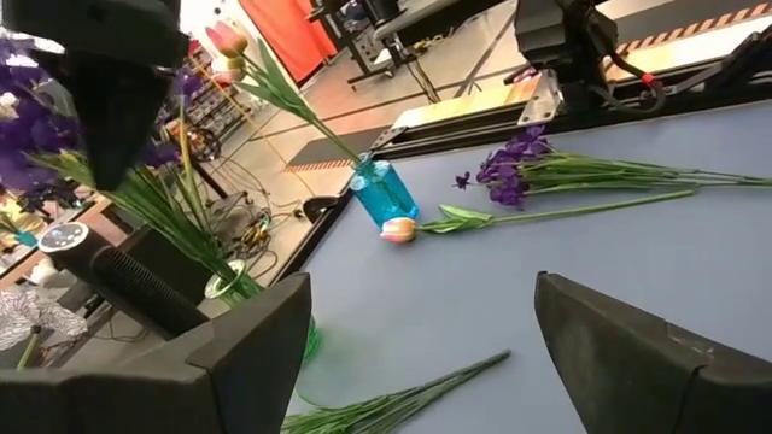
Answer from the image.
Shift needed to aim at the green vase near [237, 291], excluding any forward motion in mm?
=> 165 millimeters left / 145 millimeters down
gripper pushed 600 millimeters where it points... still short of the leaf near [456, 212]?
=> no
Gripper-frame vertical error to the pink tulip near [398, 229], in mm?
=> 126 millimeters down
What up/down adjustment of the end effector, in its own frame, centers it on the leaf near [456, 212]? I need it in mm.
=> 100 millimeters down
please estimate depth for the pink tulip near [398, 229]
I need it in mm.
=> 500 millimeters
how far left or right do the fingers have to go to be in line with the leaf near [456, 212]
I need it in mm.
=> 71 millimeters right
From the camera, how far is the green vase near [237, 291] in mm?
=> 392 millimeters
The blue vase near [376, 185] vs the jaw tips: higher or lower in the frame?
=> higher
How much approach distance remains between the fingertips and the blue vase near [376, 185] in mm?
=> 404 millimeters
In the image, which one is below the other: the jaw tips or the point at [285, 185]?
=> the jaw tips
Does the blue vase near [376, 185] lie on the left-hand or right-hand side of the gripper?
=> left
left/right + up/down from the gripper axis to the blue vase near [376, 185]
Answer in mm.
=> 28 millimeters left / 77 millimeters down
